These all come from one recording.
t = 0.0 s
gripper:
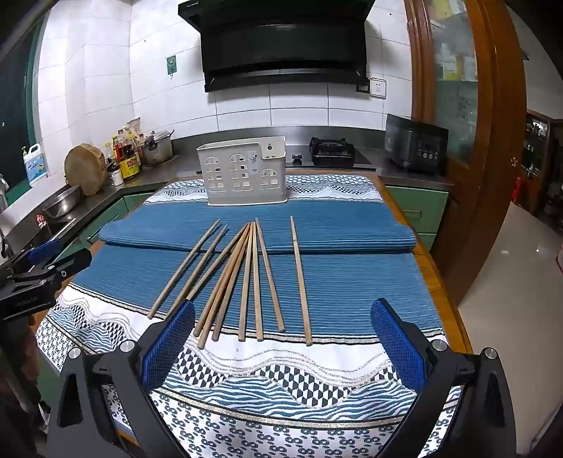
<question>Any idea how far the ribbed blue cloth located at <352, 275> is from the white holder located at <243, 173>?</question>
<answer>Around 0.304 m.</answer>
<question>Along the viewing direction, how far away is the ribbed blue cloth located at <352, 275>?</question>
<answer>Around 0.299 m.</answer>
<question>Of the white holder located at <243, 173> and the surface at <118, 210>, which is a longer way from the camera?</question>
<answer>The surface at <118, 210>.</answer>
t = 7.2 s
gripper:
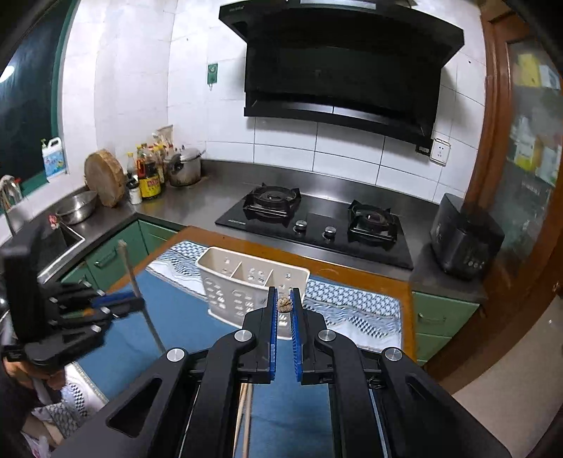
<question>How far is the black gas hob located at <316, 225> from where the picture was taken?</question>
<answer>Around 0.832 m.</answer>
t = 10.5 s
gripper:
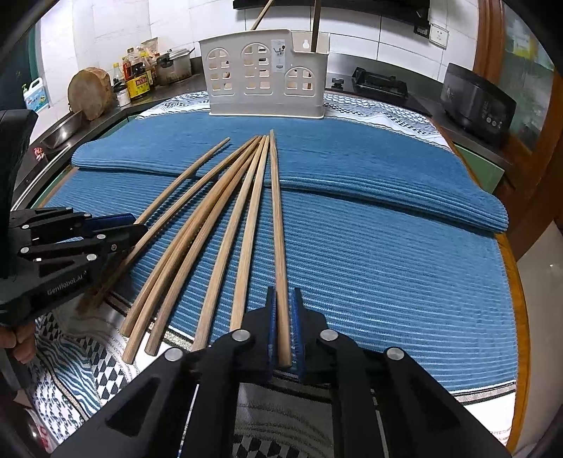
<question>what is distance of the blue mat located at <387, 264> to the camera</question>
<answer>Around 0.141 m.</answer>
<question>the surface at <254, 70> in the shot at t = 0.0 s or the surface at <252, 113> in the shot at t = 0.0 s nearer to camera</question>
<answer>The surface at <254, 70> in the shot at t = 0.0 s.</answer>
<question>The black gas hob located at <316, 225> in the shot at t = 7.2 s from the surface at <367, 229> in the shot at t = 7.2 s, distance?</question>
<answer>Around 0.201 m.</answer>
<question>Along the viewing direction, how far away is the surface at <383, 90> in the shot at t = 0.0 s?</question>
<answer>Around 0.912 m.</answer>
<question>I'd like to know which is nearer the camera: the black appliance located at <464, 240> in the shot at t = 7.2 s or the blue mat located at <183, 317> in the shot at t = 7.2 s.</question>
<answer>The blue mat.</answer>
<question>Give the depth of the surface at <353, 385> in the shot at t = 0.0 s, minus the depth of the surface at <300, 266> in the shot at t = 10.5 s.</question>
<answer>0.028 m.</answer>
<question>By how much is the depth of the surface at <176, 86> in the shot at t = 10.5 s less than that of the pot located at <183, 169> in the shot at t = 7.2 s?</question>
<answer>0.316 m.</answer>
